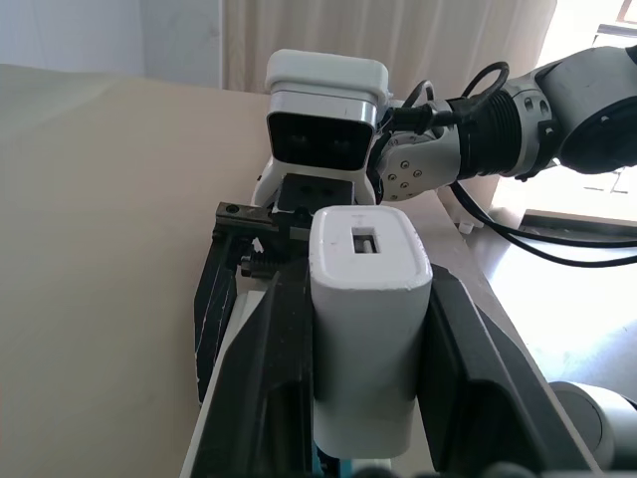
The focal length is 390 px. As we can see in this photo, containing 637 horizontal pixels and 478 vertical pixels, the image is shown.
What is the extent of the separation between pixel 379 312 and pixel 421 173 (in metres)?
0.198

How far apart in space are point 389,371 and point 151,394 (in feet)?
0.409

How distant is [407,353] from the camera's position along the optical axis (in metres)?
0.073

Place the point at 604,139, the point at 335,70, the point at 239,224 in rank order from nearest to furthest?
the point at 335,70, the point at 239,224, the point at 604,139

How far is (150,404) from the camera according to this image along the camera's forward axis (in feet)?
0.514

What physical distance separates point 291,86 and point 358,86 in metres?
0.025

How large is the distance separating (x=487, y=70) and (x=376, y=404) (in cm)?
28.2

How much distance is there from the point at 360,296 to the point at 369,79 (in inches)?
4.10

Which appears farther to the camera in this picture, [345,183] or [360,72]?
[345,183]

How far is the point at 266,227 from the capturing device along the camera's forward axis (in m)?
0.179

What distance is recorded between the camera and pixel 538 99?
23.8 centimetres

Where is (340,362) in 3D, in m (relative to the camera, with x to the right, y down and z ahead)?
(0.005, 0.023, 0.074)

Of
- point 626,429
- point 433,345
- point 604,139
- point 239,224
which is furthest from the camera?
point 626,429

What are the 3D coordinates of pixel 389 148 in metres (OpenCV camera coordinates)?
(0.044, -0.056, 0.234)

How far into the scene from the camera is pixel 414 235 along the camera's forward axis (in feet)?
0.277

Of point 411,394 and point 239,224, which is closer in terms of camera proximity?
point 411,394

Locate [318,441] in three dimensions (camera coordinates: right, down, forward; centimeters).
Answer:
(0.0, 4.4, 8.6)

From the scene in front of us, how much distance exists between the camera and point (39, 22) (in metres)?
0.986

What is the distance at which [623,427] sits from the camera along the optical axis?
0.935 feet

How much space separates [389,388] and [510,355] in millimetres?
24

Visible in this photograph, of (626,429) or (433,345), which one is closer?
(433,345)

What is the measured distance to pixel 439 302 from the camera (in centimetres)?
7.5

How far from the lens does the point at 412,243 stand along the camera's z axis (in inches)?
3.17
